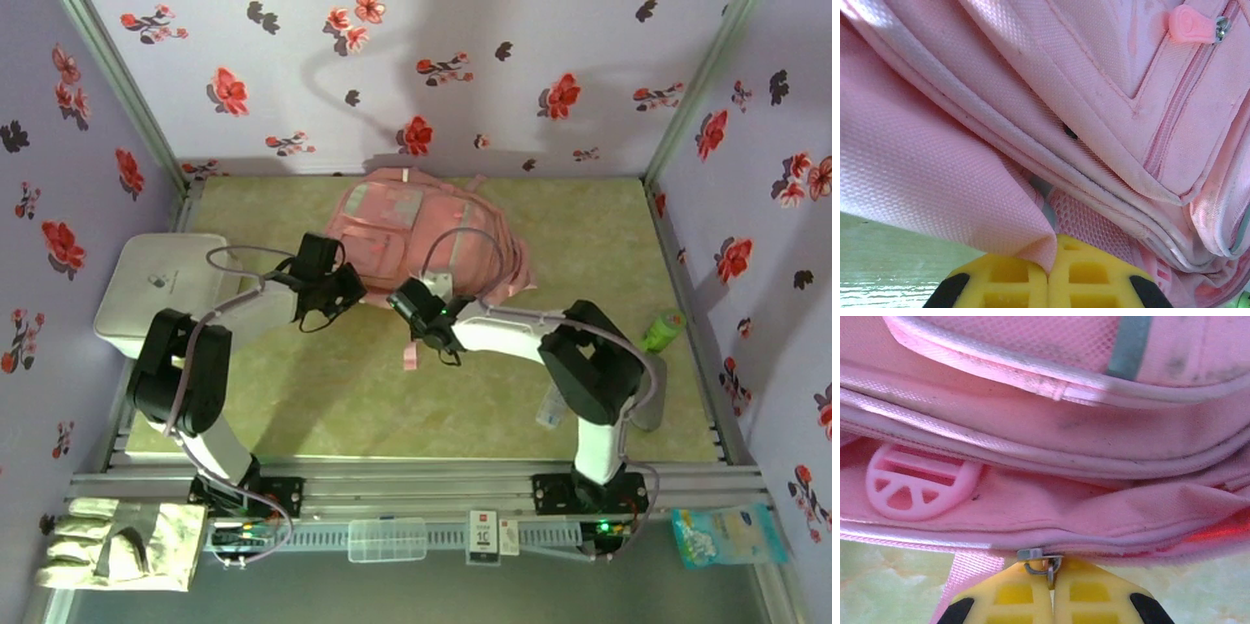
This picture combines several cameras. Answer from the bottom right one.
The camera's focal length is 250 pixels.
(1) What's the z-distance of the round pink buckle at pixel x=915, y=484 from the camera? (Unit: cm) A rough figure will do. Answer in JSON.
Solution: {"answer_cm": 8}
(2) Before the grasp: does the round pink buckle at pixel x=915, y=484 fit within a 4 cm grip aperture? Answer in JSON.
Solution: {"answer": true}
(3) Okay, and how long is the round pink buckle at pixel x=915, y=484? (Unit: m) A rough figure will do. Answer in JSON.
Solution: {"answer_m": 0.03}
